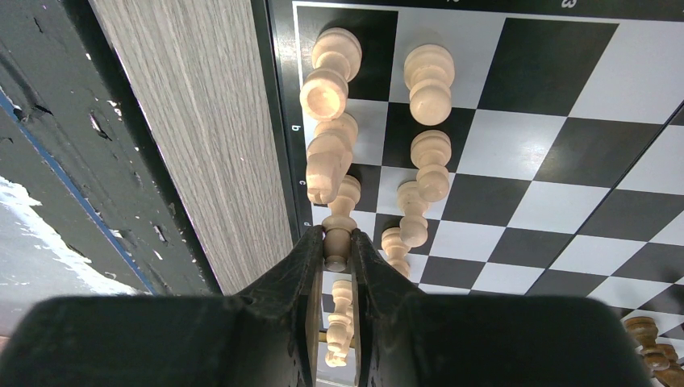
In this image, the depth of the spot at pixel <629, 98> is roughly 11.4 centimeters.
Of the spot at pixel <428, 198> and the spot at pixel <581, 275>, the camera is farther from the spot at pixel <581, 275>.
Of the two, the spot at pixel <554, 138> and the spot at pixel <649, 78>, the one nearest the camera is the spot at pixel <649, 78>.
The real-world distance between the spot at pixel <633, 241> and the spot at pixel <629, 98> is approximately 8.5 centimeters.
The spot at pixel <633, 241> sits 16.4 centimeters from the camera.
The segment joining the spot at pixel <581, 275> and the spot at pixel <649, 78> has a length of 11.8 centimeters.
